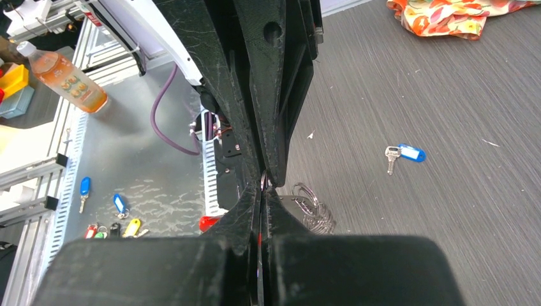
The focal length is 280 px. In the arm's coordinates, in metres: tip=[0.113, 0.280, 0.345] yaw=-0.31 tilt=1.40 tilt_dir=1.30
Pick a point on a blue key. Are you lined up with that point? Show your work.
Blue key: pixel (412, 153)
Going straight down, the gripper lands at: (317, 269)
Offset right in the image ≈ 0.178 m
Offset up in the image ≈ 0.175 m
Image right, in the arm's axes = (cos(yaw), sin(yaw)) = (cos(-0.31), sin(-0.31)) = (0.952, -0.305)
Image up, in the arm's axes = (-sin(yaw), cos(yaw)) = (0.305, 0.952)
Move = offset right × image right + offset up × image up = 0.178 × (0.952, -0.305) + 0.175 × (0.305, 0.952) = (0.223, 0.112) m
Target = tip + move = (0.113, 0.280) + (0.223, 0.112) = (0.336, 0.392) m
Distance to move = √(0.223² + 0.112²) = 0.250 m
Lined up (within 0.02 m)? 0.250 ≥ 0.02, so no
